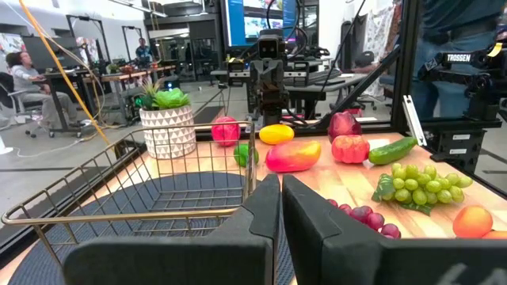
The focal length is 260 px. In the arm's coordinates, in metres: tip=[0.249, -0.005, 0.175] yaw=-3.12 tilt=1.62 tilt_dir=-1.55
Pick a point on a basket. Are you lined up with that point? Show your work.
Basket: pixel (171, 197)
Spot straight below the gripper: below the image
Gap right in the image: about -0.177 m
Gap up in the image: about 0.321 m
Image right, in the arm's axes = (cos(yaw), sin(yaw)) = (cos(-3.12), sin(-3.12)) = (-1.000, -0.022)
Image up, in the arm's axes = (-sin(yaw), cos(yaw)) = (0.022, -1.000)
Move = gap right * image right + gap up * image up = -0.177 * (-1.000, -0.022) + 0.321 * (0.022, -1.000) = (0.184, -0.317) m
Goal = tip + move = (0.249, -0.005) + (0.184, -0.317) = (0.433, -0.322) m
Distance to move = sqrt(0.184^2 + (-0.317)^2) = 0.367 m
Lined up (within 0.02 m)? 0.367 >= 0.02, so no
